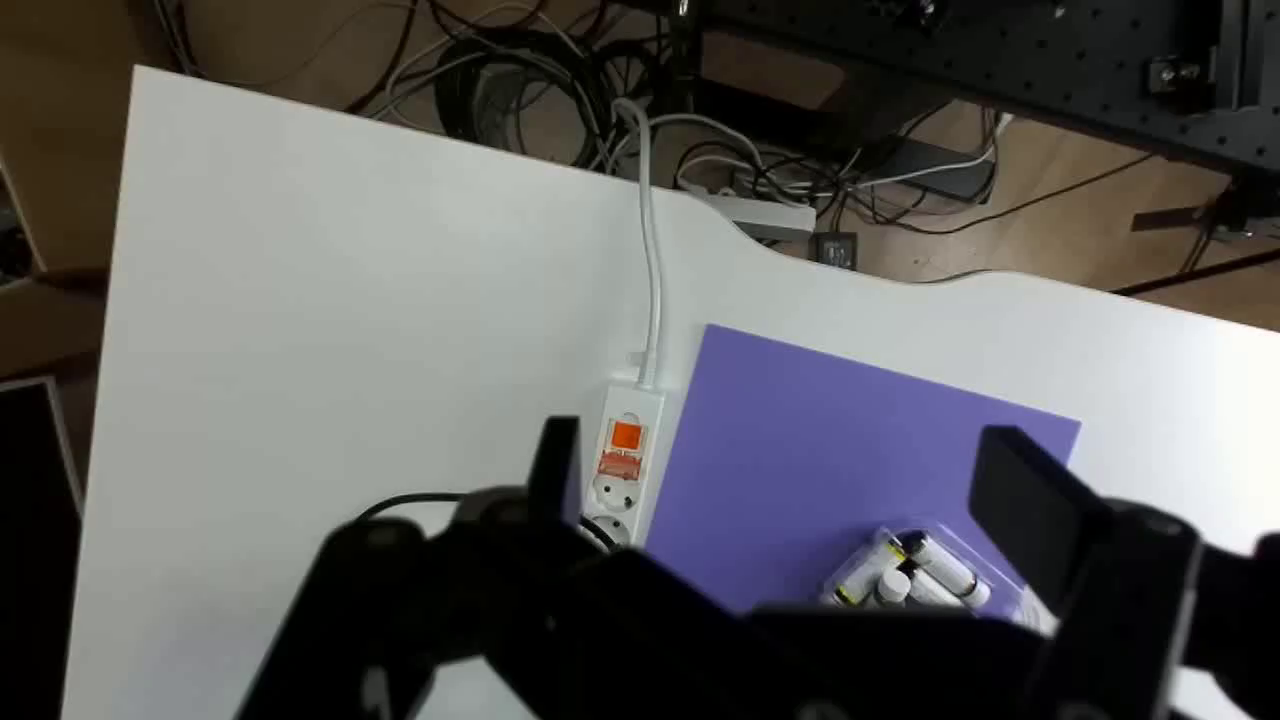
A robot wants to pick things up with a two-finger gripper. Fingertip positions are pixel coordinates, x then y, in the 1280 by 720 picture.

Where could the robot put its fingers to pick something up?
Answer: [[581, 402], [681, 425]]

